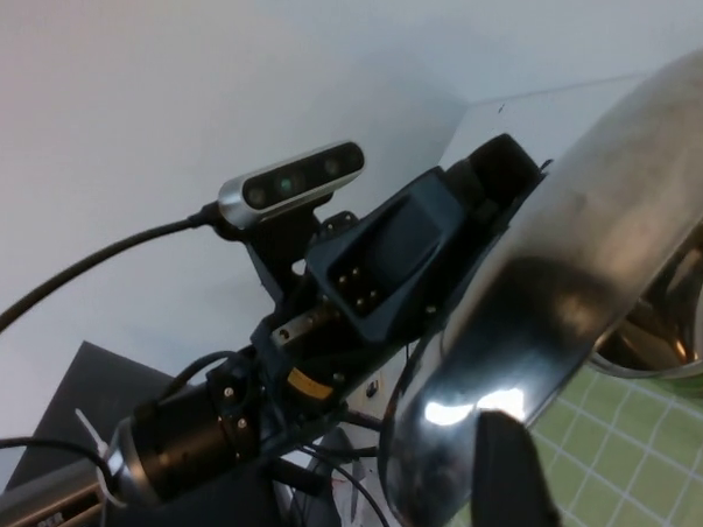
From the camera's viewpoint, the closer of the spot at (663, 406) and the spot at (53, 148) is the spot at (663, 406).
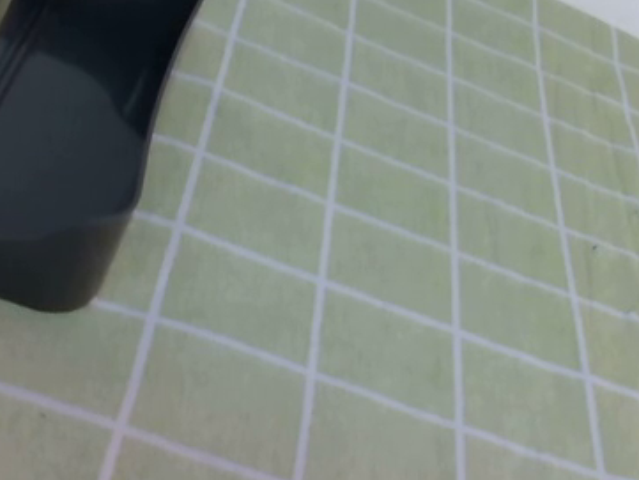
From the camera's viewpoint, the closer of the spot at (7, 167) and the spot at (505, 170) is the spot at (7, 167).
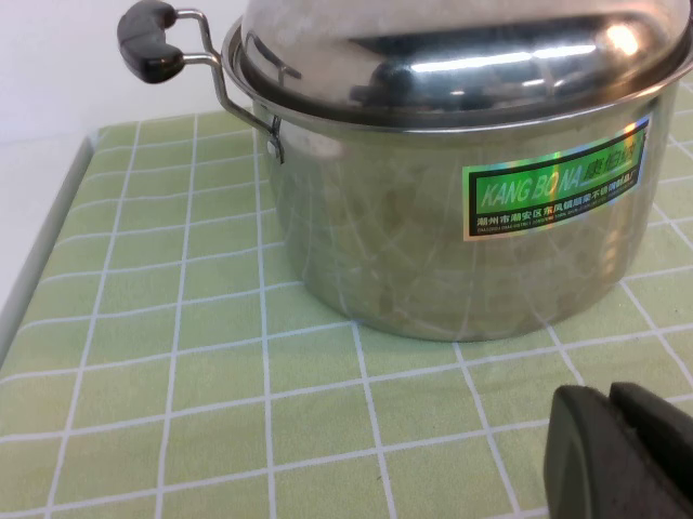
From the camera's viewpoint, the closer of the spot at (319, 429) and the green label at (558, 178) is the green label at (558, 178).
